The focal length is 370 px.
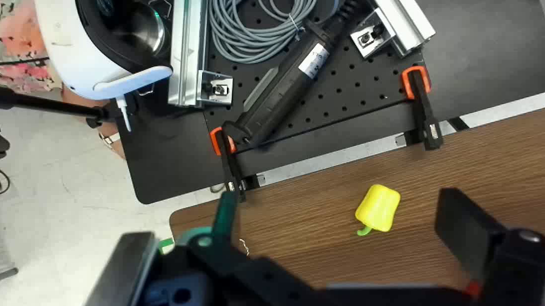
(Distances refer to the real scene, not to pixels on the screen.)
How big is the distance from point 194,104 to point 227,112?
4.9 centimetres

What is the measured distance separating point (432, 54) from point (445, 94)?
0.058 m

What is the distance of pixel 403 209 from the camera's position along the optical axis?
0.509m

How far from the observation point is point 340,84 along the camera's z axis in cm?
52.1

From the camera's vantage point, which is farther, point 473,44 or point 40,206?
point 40,206

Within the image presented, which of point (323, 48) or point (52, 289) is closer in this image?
point (323, 48)

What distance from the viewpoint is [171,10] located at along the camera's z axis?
0.553 meters

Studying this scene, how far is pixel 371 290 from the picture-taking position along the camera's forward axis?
0.310 feet

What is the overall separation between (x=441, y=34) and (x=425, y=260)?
1.032 ft

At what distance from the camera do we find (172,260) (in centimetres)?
11.1

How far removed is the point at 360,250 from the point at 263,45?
0.326m

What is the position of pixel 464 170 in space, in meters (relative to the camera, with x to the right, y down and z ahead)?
(0.263, 0.025, 0.494)

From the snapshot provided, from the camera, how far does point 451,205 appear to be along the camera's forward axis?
0.148 m

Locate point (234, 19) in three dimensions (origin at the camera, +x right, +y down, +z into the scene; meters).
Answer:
(-0.055, -0.193, 0.535)

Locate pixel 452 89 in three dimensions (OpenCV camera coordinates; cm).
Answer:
(24.5, -8.7, 49.8)

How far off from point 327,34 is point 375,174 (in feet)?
0.665

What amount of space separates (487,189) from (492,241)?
0.426 meters

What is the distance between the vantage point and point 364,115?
20.39 inches

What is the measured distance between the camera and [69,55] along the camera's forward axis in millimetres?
465

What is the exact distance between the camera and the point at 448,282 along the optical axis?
0.498 meters

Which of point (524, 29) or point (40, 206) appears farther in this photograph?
point (40, 206)
